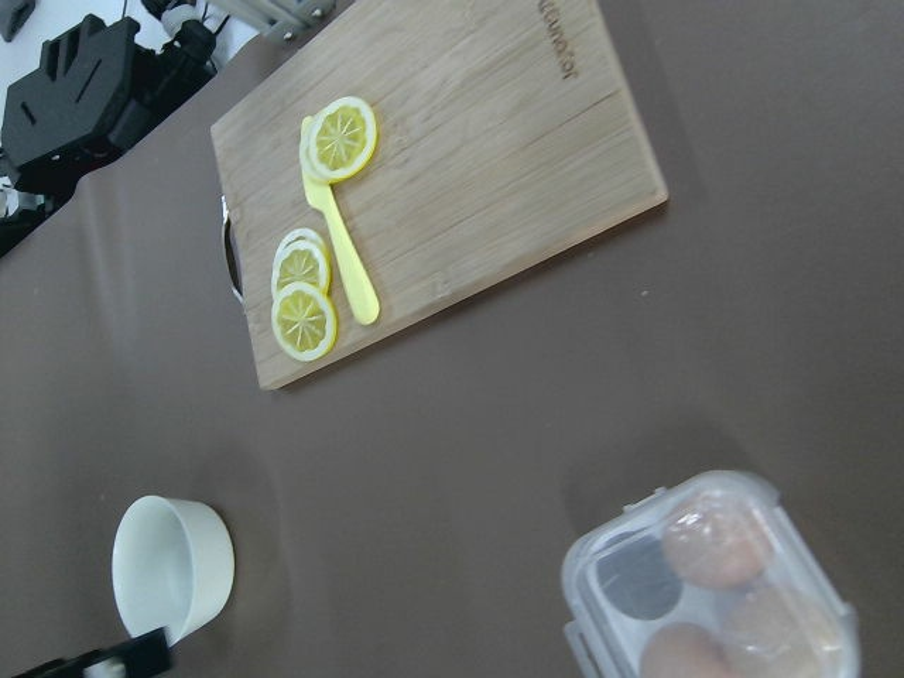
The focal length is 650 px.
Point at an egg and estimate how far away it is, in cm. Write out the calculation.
Pixel: (716, 544)
Edge pixels: (673, 567), (759, 515)
Apparent span = √((759 − 673)² + (567 − 515)²) = 100 px
True span ≈ 4.4 cm
Distance from the camera = focal length × true span ÷ apparent span = 650 × 4.4 ÷ 100 = 28.6 cm
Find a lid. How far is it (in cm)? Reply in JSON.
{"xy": [701, 585], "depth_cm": 28.0}
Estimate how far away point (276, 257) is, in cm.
49.7
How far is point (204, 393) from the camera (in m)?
0.578
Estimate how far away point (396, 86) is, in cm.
44.7
